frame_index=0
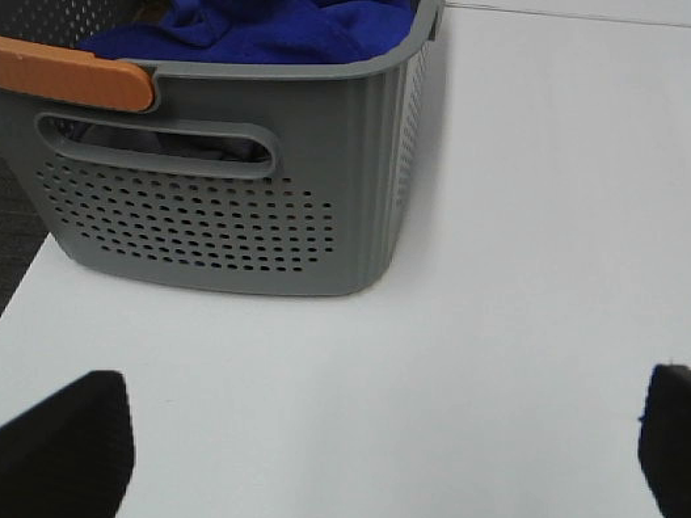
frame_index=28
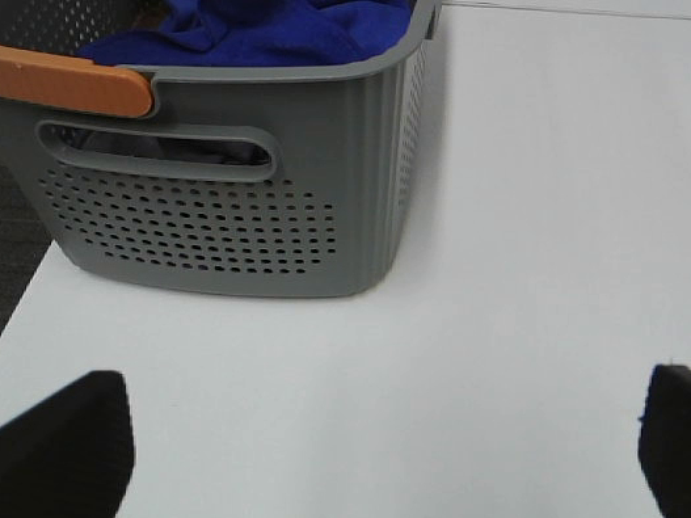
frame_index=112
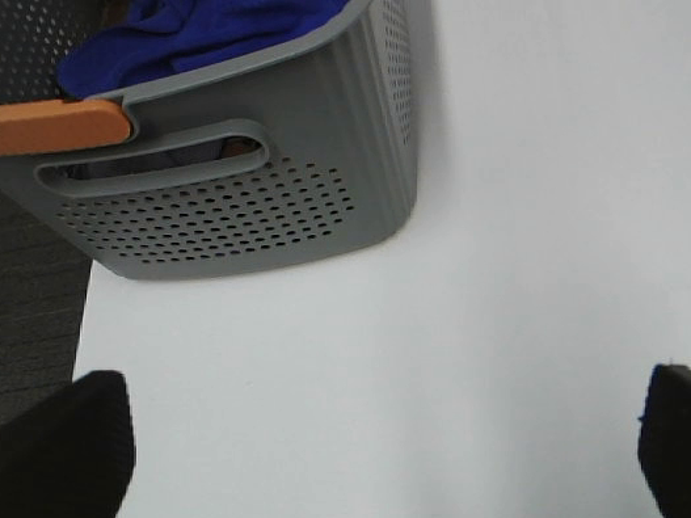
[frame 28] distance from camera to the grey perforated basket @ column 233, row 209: 35.9 cm
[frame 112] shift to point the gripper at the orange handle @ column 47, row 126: 14.7 cm left, 1.9 cm up
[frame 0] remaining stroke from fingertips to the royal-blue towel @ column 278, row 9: 42.4 cm
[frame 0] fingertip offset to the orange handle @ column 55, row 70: 14.2 cm left, 4.2 cm up, 19.4 cm forward
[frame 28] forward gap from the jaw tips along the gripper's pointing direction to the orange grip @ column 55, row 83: 19.6 cm
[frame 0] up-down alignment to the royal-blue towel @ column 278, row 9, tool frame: 6.3 cm up
